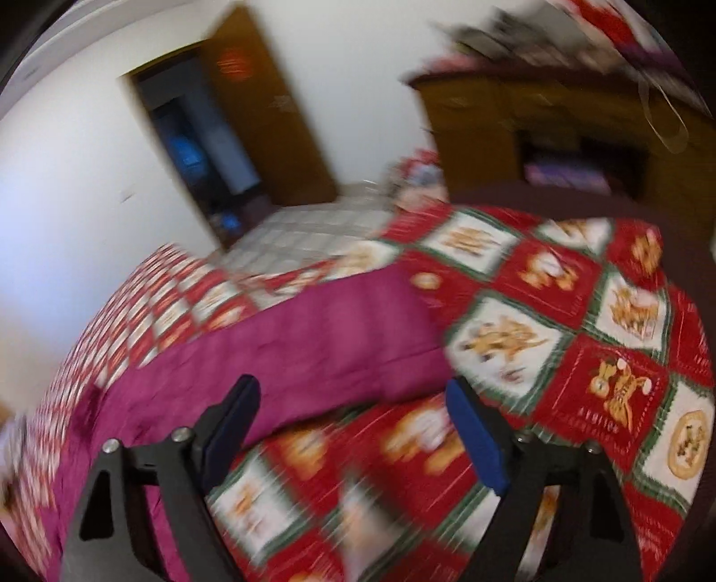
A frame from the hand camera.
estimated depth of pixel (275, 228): 2.32 metres
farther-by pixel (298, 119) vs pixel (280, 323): 1.42 metres
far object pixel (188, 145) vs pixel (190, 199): pixel (188, 145)
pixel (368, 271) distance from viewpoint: 0.27 metres
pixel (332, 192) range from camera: 2.16 metres
